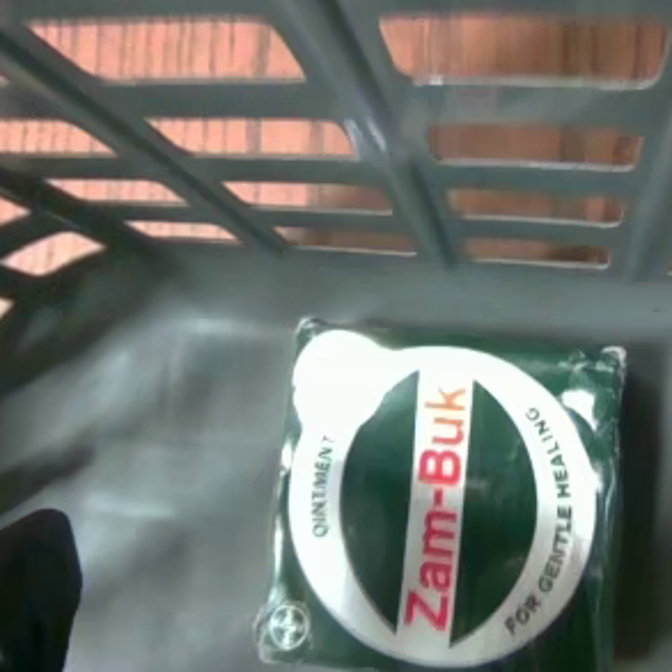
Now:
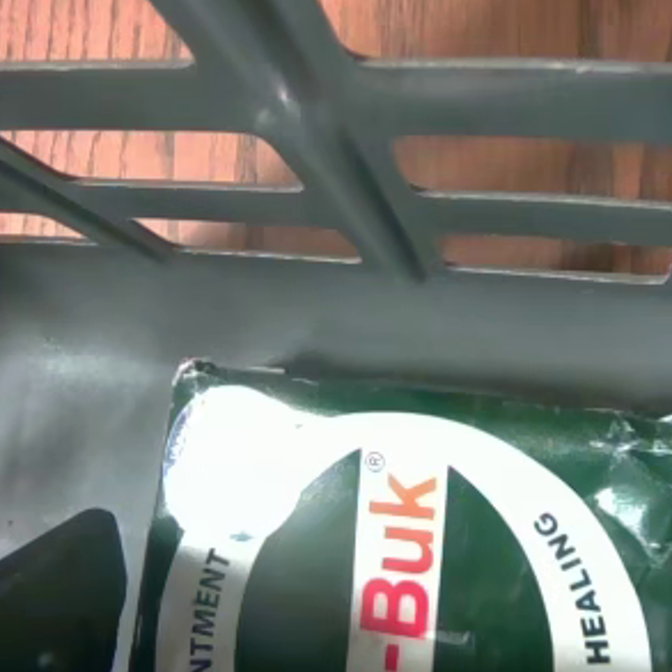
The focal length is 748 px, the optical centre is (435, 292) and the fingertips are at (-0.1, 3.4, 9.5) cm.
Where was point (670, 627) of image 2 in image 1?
[606, 472]
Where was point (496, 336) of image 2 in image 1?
[502, 303]
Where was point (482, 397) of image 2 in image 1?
[494, 339]
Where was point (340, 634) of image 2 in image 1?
[406, 483]
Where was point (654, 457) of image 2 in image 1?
[597, 372]
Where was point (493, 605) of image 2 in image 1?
[500, 463]
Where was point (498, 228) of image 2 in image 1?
[503, 235]
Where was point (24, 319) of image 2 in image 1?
[176, 296]
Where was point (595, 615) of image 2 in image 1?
[562, 468]
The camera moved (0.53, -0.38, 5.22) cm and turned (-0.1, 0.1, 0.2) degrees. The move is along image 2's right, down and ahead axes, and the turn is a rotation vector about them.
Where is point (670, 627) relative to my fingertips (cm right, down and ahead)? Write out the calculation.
In image 1: (606, 472)
Lens distortion: small
Without the rotation = (606, 472) rotated by (0.1, -0.1, -0.2) degrees = (605, 470)
Parallax in y = 470 - 627 = -157 px
Pixels from centre = 470 - 292 = 178 px
Depth = (focal length × move down - pixels from centre × move ahead) / parallax = (748 × (-0.38) - 178 × 5.22) / (-157) = (-284.24 - 929.16) / (-157) = -1213.4 / (-157) = 7.7 cm
Right of the camera = (x - centre x) × depth / focal length = (670 - 435) × 7.7 / 748 = 2.4 cm
Down from the camera = (y - centre y) × depth / focal length = (627 - 292) × 7.7 / 748 = 3.4 cm
Offset = (right, down, depth) - fingertips = (2.4, 3.4, 7.7) - (-0.1, 3.4, 9.5) = (2.5, 0.0, -1.8) cm
Between the fingers? maybe
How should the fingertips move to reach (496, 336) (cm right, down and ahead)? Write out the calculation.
In image 1: (502, 303)
Lens distortion: small
Without the rotation = (502, 303) rotated by (0.1, -0.1, -0.2) degrees = (501, 301)
Parallax in y = 301 - 336 = -35 px
Pixels from centre = 301 - 292 = 9 px
Depth = (focal length × move down - pixels from centre × move ahead) / parallax = (748 × (-0.38) - 9 × 5.22) / (-35) = (-284.24 - 46.98) / (-35) = -331.22 / (-35) = 9.5 cm
Right of the camera = (x - centre x) × depth / focal length = (496 - 435) × 9.5 / 748 = 0.8 cm
Down from the camera = (y - centre y) × depth / focal length = (336 - 292) × 9.5 / 748 = 0.6 cm
Offset = (right, down, depth) - fingertips = (0.8, 0.6, 9.5) - (-0.1, 3.4, 9.5) = (0.9, -2.8, 0.0) cm
Between the fingers? no
